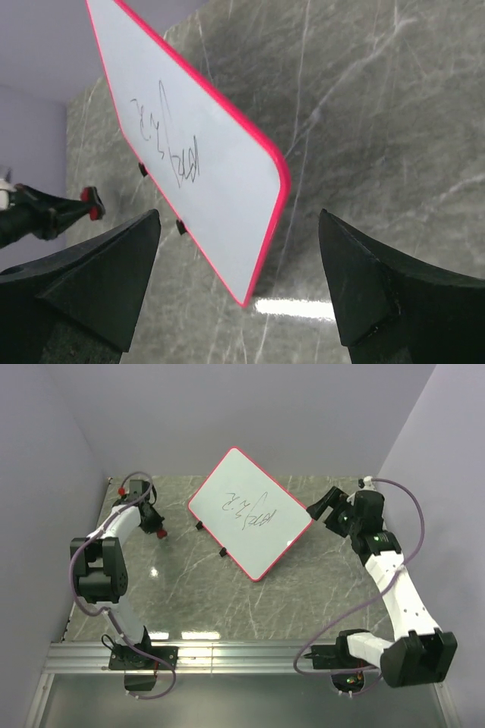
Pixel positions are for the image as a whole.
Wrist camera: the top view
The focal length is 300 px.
**Should the end effector go left or right so it's aligned with the whiteboard at pixel (220, 212)?**
left

**What is the depth gap between the gripper fingertips and the whiteboard at pixel (220, 212), along the approach direction only (m)? Round it.**
0.10

